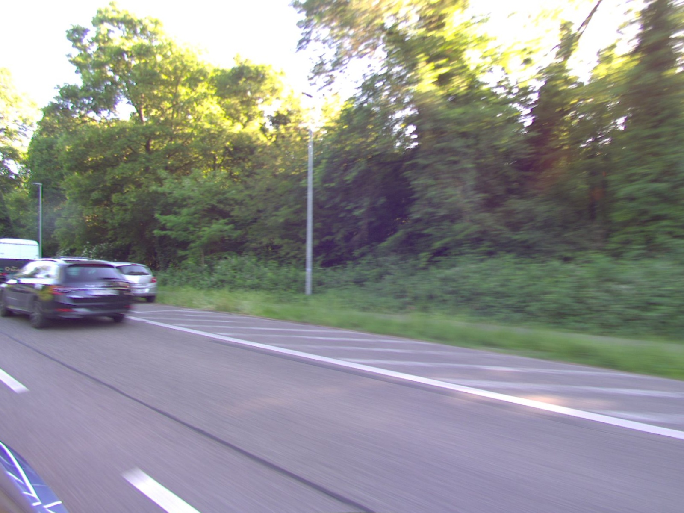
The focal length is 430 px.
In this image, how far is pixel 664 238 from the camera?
13.1m

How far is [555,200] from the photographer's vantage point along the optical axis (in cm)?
1840

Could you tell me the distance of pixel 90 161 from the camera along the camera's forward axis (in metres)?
31.7

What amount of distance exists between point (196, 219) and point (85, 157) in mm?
10994

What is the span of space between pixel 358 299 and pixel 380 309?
116 cm

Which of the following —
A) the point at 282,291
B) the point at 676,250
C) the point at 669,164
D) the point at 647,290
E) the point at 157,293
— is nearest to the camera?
the point at 157,293

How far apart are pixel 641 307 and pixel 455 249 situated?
26.1 ft

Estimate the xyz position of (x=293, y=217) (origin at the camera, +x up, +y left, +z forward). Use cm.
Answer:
(181, 234, 2072)

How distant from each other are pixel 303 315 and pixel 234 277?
31.6 feet

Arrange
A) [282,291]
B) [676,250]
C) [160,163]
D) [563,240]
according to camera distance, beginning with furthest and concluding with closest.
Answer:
[160,163] → [282,291] → [563,240] → [676,250]

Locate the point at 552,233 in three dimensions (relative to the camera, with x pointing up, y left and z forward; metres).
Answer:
(0.90, -8.57, 17.08)

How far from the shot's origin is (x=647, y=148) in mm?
13804

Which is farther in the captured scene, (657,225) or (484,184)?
(484,184)

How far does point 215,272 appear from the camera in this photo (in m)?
24.1

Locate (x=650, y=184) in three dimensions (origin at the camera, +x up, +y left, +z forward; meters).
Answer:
(2.26, -10.00, 13.49)

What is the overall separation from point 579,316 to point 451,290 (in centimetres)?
400

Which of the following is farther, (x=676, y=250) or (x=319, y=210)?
(x=319, y=210)

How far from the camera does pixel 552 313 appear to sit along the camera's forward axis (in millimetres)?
11296

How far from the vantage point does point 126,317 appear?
27.4 feet

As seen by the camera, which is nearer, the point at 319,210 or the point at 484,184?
the point at 484,184

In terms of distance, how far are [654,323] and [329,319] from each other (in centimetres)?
782

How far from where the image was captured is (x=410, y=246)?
19.9m

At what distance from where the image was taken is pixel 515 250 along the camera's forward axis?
16.8 metres
